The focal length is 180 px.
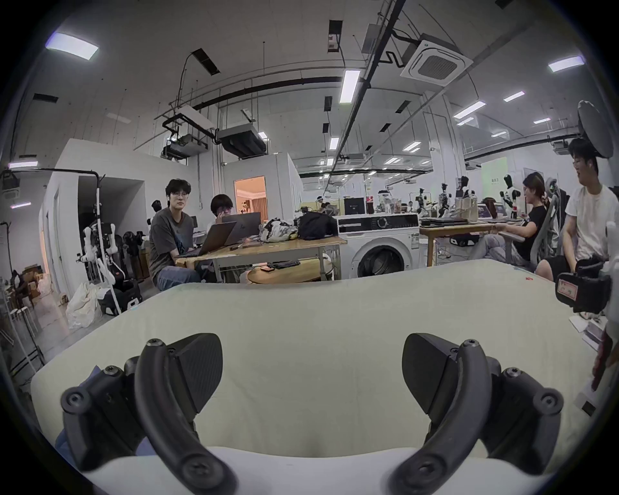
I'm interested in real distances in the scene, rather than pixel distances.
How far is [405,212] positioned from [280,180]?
5.262 meters

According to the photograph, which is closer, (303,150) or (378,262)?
(378,262)

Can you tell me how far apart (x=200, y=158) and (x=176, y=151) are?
3.070 feet

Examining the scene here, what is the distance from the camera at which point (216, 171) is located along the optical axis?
16.889ft

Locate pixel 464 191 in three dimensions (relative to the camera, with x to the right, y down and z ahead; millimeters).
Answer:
(3308, -1204, 2903)

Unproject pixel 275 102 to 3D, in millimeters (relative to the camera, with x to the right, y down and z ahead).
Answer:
(-1181, -5053, 5031)

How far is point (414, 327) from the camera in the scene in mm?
413

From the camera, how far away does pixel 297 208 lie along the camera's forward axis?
21.865ft

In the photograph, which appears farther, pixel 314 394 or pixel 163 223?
pixel 163 223

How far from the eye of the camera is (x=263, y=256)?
3.752ft

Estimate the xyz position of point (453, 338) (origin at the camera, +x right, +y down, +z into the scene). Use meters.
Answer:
(0.354, 0.223, 0.326)

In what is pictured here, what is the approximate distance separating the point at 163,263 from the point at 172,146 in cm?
470.4

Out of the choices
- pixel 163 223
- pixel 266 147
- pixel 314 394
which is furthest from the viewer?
pixel 266 147

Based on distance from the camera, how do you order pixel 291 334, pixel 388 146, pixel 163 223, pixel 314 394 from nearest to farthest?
pixel 314 394
pixel 291 334
pixel 163 223
pixel 388 146

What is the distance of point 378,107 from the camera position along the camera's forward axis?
219.69 inches

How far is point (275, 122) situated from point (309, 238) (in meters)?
7.300

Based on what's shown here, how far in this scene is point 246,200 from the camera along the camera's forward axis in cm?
615.4

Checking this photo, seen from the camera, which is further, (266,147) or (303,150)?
(303,150)

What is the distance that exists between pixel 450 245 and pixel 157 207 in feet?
19.882

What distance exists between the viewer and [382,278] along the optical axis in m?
0.822

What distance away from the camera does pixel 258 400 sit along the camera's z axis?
0.251m

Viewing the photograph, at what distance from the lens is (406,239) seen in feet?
3.716

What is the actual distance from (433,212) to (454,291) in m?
5.834
